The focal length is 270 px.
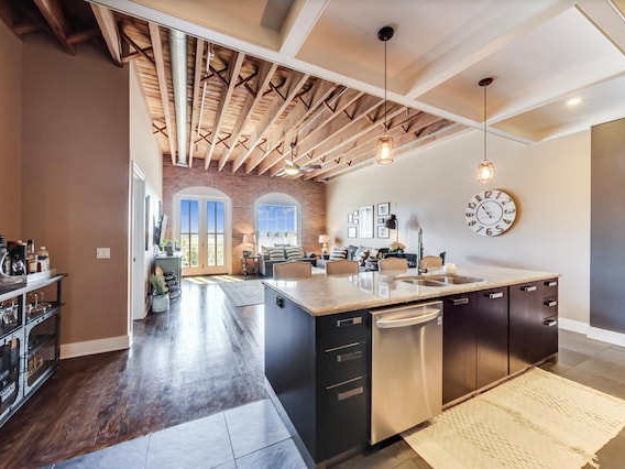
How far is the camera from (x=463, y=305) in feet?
6.53

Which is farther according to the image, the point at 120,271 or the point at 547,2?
the point at 120,271

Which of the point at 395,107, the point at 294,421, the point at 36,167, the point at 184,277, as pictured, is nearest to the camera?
the point at 294,421

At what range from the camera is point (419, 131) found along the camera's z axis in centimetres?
488

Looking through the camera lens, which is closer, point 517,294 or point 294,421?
point 294,421

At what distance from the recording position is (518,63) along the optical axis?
2533 millimetres

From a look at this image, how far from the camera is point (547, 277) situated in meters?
2.60

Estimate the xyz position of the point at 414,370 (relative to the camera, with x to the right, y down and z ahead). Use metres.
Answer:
(0.65, 0.87, 1.72)

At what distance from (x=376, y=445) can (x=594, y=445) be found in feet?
4.43

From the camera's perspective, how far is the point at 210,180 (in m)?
8.17

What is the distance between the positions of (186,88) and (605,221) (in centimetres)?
550

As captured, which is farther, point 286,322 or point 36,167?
point 36,167

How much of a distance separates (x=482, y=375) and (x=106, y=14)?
14.2 ft

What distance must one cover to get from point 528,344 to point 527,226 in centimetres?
236

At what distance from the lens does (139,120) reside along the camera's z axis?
143 inches

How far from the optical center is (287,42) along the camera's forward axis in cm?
205

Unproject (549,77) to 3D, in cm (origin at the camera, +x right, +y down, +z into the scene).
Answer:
(239, -158, 271)

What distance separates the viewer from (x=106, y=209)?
115 inches

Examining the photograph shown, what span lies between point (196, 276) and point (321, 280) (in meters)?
6.82

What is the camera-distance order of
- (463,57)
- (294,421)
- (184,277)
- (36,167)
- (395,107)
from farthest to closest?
(184,277) > (395,107) > (36,167) > (463,57) > (294,421)

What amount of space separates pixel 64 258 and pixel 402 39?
3.85m

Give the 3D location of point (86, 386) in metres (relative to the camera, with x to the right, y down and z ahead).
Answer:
(-1.90, 1.28, 2.26)

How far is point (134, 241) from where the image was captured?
12.8 ft
